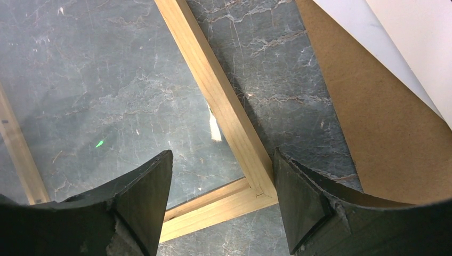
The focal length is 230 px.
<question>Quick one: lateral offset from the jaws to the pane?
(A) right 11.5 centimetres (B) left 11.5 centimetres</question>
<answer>B</answer>
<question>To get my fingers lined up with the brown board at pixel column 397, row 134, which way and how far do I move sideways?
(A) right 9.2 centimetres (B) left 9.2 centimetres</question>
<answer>A</answer>
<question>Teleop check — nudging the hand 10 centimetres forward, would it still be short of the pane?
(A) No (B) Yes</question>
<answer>A</answer>
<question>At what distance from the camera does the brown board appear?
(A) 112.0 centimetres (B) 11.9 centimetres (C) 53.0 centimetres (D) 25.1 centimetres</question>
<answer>B</answer>
